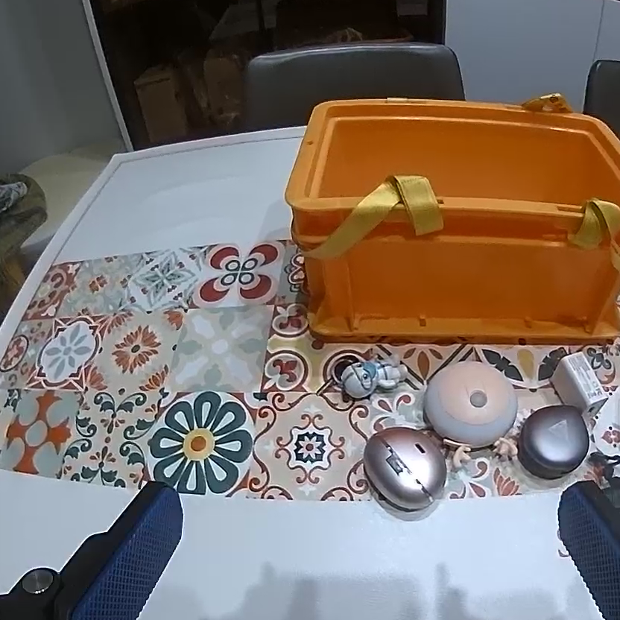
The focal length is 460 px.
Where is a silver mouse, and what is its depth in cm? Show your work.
Pixel: (404, 469)
Edges: (400, 427), (411, 511)
Size in pixels = sqrt((411 - 400)**2 + (511 - 427)**2) = 85 px
Real size ~ 6.0 cm
Depth = focal length * real size / size in pixels = 460 * 6.0 / 85 = 32.5 cm
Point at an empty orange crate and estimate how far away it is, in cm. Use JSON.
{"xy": [473, 237], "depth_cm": 30.8}
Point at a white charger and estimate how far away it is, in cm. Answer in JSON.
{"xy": [581, 380], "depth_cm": 33.2}
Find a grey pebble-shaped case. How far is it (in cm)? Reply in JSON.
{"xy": [553, 442], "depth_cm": 31.1}
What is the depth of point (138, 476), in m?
0.331
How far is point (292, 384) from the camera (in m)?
0.380
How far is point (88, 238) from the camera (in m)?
0.531
